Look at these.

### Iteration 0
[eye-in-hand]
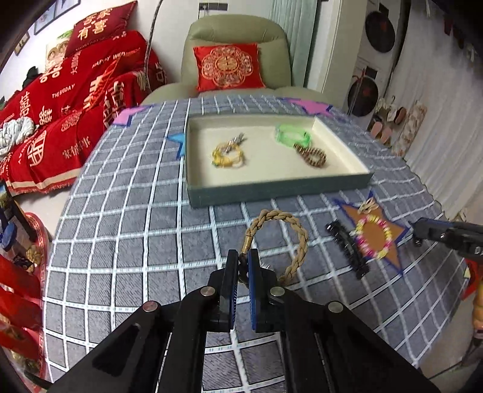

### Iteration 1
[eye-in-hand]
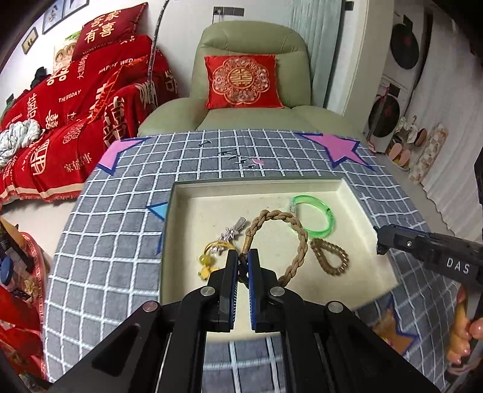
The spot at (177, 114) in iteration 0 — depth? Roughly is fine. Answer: roughly 41 cm
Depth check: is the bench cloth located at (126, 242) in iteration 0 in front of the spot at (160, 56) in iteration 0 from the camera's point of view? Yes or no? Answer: yes
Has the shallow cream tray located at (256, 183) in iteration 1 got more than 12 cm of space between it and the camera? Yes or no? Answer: yes
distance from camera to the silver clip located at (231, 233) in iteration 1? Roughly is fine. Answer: roughly 23 cm
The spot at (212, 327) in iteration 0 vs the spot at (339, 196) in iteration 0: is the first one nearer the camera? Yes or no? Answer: yes
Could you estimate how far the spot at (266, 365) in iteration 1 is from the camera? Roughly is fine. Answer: roughly 14 cm
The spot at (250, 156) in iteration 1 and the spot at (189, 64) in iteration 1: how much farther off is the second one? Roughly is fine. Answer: roughly 79 cm
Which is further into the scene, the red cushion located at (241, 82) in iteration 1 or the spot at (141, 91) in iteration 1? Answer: the red cushion located at (241, 82) in iteration 1
